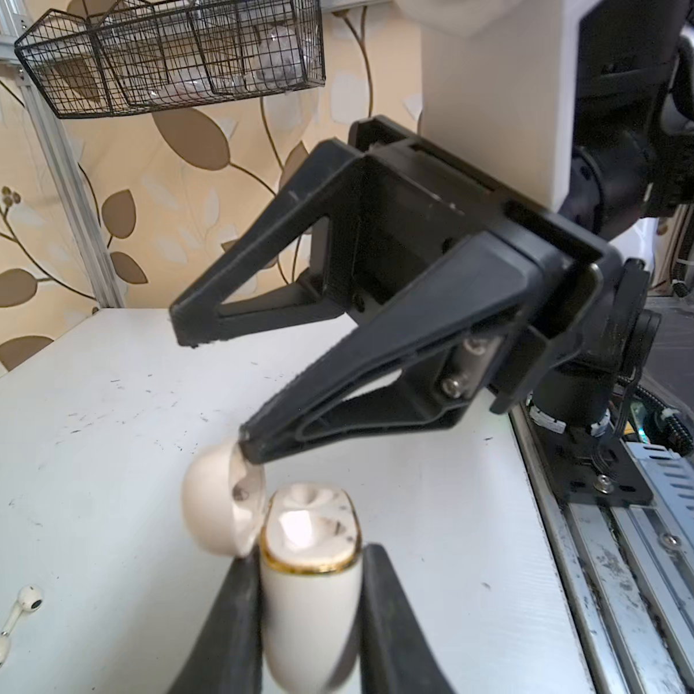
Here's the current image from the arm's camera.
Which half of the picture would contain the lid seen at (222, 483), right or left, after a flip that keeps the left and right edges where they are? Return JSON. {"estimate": "left"}
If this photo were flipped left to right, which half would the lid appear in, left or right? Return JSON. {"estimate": "right"}
